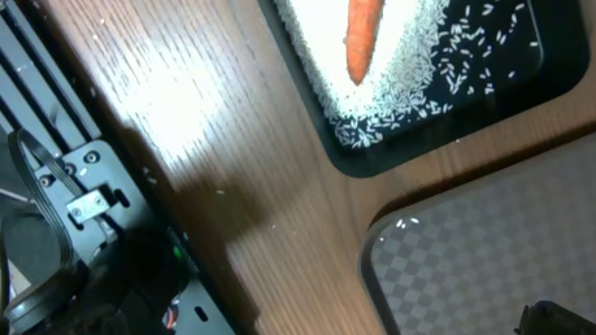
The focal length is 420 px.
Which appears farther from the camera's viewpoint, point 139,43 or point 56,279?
point 139,43

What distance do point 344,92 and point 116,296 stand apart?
0.663ft

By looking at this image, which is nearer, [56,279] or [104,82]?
[56,279]

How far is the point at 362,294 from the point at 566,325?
0.303 metres

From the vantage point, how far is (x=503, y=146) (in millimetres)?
325

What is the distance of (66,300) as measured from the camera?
20.8cm

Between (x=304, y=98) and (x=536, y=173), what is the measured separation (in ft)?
0.650

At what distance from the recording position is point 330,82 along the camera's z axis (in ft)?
1.016

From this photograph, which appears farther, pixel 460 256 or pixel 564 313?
pixel 460 256

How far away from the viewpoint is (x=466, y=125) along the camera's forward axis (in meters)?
0.305

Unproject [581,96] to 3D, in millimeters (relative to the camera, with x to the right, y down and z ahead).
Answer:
(219, -55, 313)

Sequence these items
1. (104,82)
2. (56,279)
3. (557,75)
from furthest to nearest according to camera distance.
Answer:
(104,82) → (557,75) → (56,279)

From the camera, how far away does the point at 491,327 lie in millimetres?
372

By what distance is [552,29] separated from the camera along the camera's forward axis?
0.286 m

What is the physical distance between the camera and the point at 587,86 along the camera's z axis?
0.311 meters

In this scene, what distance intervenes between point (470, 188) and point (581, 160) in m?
0.092

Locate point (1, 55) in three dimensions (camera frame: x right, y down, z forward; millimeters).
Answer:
(-198, -75, 295)

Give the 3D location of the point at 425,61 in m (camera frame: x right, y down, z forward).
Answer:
(0.093, -0.077, 0.305)

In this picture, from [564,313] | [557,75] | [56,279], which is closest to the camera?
[564,313]

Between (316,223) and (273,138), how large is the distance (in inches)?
3.12

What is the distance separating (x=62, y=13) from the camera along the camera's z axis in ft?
0.994

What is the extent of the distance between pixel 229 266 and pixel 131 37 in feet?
0.635

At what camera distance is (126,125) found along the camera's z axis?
0.325 m
